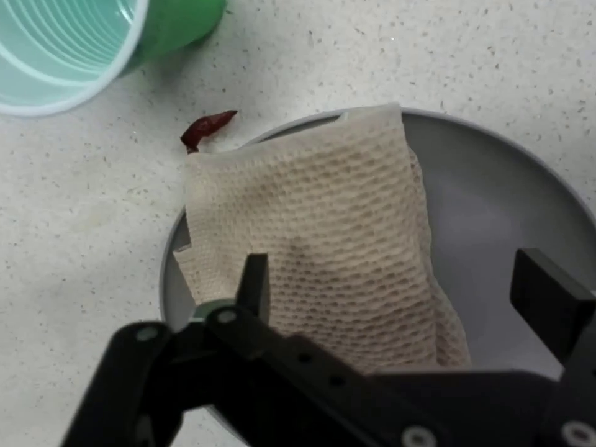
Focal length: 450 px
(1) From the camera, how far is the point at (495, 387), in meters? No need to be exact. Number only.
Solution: 0.09
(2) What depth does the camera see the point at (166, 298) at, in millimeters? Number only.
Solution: 288
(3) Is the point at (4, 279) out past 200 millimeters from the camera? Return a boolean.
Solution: True
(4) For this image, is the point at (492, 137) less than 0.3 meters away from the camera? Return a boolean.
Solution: True
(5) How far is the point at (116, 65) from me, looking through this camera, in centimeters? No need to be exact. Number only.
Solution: 13
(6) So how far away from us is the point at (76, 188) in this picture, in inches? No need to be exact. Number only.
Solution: 11
